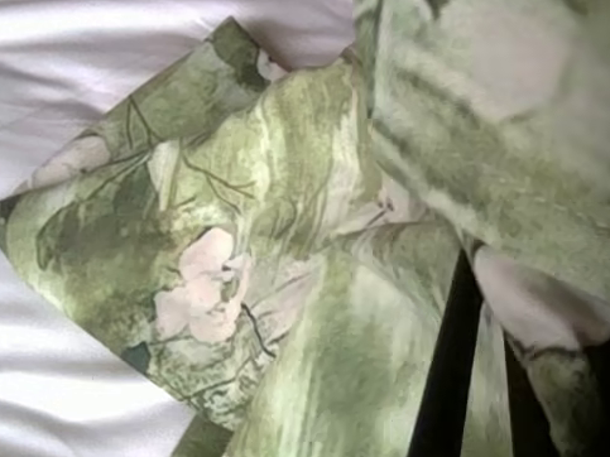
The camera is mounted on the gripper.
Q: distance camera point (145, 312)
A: 325 mm from the camera.
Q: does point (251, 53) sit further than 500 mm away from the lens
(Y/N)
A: N
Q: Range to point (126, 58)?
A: That's 411 mm.
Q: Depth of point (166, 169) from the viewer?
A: The depth is 334 mm.
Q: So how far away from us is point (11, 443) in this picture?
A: It's about 325 mm away.
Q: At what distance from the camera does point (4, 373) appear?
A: About 338 mm.
